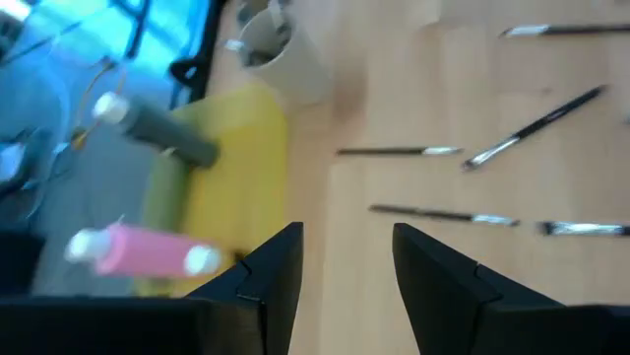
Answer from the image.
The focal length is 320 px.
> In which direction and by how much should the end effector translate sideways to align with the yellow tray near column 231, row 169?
13.7 centimetres to the left, approximately.
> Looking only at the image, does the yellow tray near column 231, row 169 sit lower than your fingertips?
No.
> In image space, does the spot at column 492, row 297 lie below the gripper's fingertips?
Yes.
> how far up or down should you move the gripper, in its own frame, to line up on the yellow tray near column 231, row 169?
Move the gripper 8.8 centimetres down.
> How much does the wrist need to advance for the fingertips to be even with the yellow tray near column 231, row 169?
Still 34.7 centimetres.
